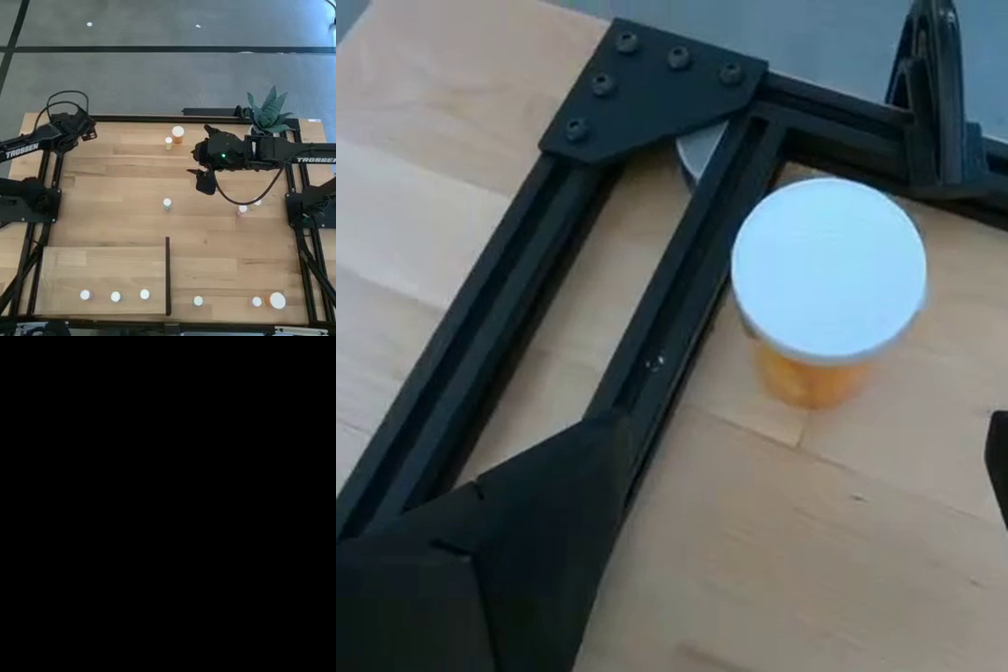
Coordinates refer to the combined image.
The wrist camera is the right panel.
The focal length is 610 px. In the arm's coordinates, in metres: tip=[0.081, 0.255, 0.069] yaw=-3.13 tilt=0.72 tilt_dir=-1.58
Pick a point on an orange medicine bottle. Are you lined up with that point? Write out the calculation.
Orange medicine bottle: at (814, 365)
Going straight down, the gripper lands at: (779, 502)
Offset right in the image ≈ 0.005 m
Offset up in the image ≈ 0.024 m
Image right, in the arm's axes = (cos(yaw), sin(yaw)) = (cos(-3.13), sin(-3.13)) = (-1.000, -0.012)
Image up, in the arm's axes = (-sin(yaw), cos(yaw)) = (0.012, -1.000)
Move = offset right * image right + offset up * image up = 0.005 * (-1.000, -0.012) + 0.024 * (0.012, -1.000) = (-0.005, -0.024) m
Target = tip + move = (0.081, 0.255) + (-0.005, -0.024) = (0.076, 0.231) m
Length of the move = sqrt((-0.005)^2 + (-0.024)^2) = 0.025 m
Lined up (within 0.02 m)? 0.025 >= 0.02, so no
